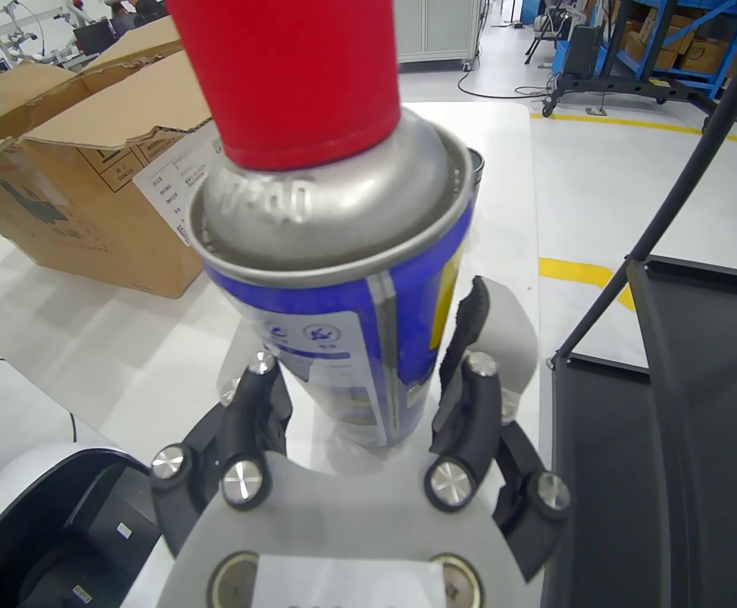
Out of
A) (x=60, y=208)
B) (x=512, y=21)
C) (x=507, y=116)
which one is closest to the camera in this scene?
(x=60, y=208)

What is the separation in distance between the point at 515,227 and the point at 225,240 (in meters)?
0.27

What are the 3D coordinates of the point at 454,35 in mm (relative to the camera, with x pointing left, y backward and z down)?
(-957, -2475, -2496)

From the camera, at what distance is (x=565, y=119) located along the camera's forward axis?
169.5 centimetres

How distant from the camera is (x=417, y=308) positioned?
65 millimetres

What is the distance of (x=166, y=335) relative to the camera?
0.24 m

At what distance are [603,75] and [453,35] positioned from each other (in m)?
1.50

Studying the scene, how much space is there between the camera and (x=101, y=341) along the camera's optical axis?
0.25 meters

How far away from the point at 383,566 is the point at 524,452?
0.05 m

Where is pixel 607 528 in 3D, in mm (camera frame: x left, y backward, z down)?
(-519, -493, 482)

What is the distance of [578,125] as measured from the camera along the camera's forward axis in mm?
1621

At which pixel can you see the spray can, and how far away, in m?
(345, 247), 0.050 m

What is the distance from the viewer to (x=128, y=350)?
0.780 ft

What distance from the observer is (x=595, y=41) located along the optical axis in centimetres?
152.7

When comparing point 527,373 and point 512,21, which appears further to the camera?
point 512,21

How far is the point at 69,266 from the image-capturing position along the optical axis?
298mm

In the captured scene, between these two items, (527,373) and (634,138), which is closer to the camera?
(527,373)

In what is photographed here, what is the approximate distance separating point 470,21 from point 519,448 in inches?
141.20
